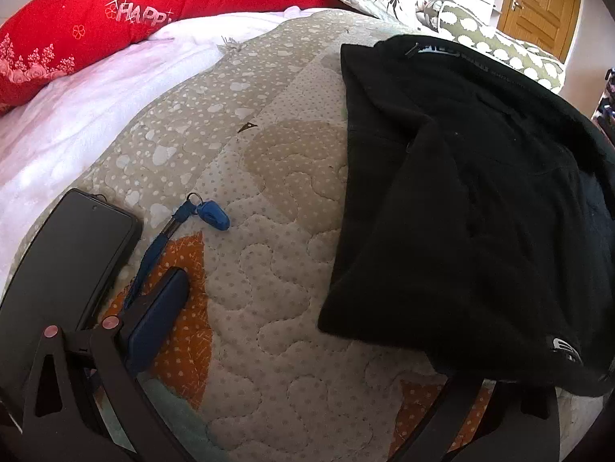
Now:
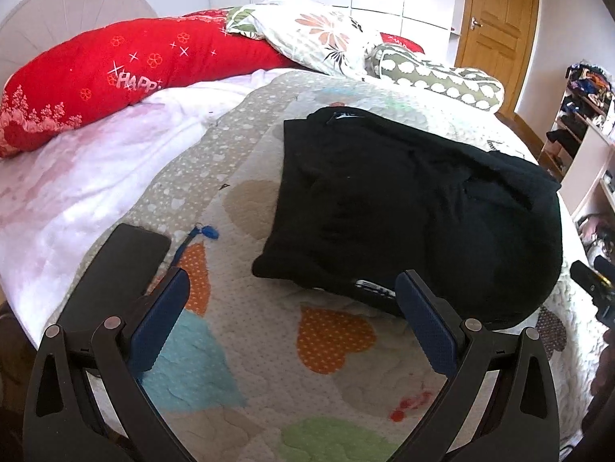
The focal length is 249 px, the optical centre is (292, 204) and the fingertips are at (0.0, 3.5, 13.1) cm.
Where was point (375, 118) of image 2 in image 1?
[473, 58]
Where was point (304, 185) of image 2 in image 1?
[396, 137]
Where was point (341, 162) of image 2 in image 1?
[437, 109]
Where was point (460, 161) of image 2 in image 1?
[560, 140]
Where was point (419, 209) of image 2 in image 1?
[541, 201]
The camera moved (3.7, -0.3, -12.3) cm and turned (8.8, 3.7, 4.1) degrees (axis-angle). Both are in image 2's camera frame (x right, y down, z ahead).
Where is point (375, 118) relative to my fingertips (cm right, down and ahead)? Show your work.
Match in image 1: (473, 58)
Lens distortion: too large to triangulate
Estimated depth ~ 31.4 cm
Right of the camera ~ 11.4 cm
Down from the camera ~ -11.7 cm
From the fingertips = (right, down, depth) - fingertips = (11.4, -11.7, 31.4) - (0.0, 3.5, 13.1) = (11.4, -15.2, 18.3) cm
Between the fingers? no
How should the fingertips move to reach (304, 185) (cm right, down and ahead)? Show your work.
Match in image 1: (396, 137)
Lens distortion: small
Without the rotation = (396, 137) rotated by (-8.8, -3.7, -4.1) degrees = (371, 171)
Disparity in x = 371 - 304 = 67 px
Pixels from centre = 371 - 292 = 79 px
Depth = (focal length * move right - pixels from centre * move ahead) / disparity = (249 * 3.7 - 79 * (-12.3)) / 67 = (921.3 - (-971.7)) / 67 = 1893 / 67 = 28.3 cm
Right of the camera = (x - centre x) * depth / focal length = (304 - 292) * 28.3 / 249 = 1.4 cm
Down from the camera = (y - centre y) * depth / focal length = (185 - 204) * 28.3 / 249 = -2.2 cm
From the fingertips = (right, down, depth) - fingertips = (1.4, -2.2, 28.3) - (0.0, 3.5, 13.1) = (1.4, -5.7, 15.2) cm
Between the fingers? no
